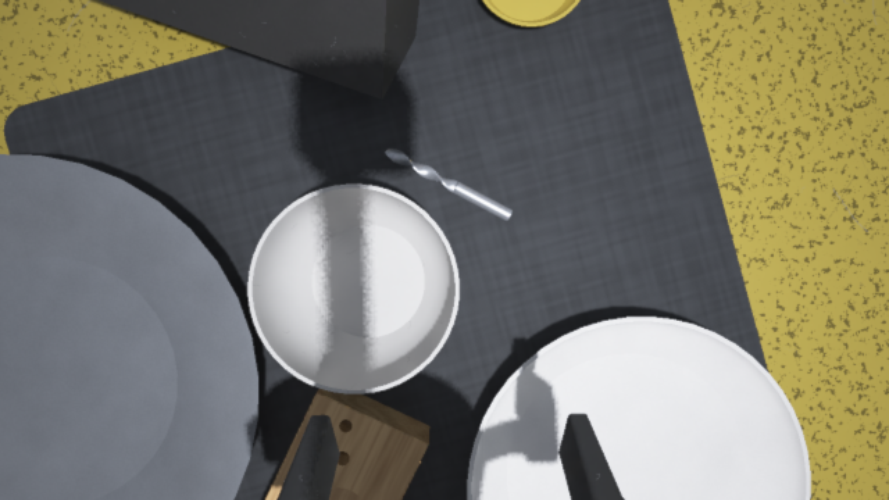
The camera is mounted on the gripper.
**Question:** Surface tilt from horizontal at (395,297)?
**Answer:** 0 deg

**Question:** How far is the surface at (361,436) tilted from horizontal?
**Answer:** 0 deg

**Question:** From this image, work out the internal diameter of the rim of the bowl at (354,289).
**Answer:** 8.0 cm

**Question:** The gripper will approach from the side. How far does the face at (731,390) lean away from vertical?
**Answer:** 65 deg

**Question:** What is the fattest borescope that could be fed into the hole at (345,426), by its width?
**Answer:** 0.6 cm

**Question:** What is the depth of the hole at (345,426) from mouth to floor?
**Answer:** 0.8 cm

